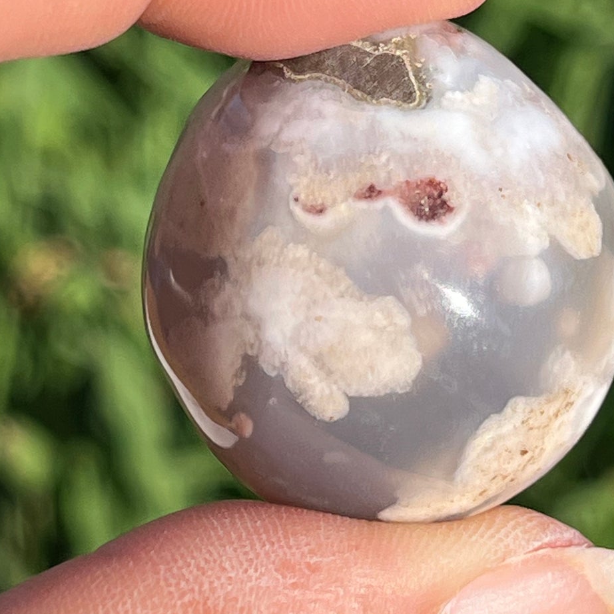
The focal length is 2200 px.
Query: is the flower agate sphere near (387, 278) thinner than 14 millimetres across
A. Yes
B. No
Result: B
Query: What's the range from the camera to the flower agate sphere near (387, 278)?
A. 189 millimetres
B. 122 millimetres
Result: B
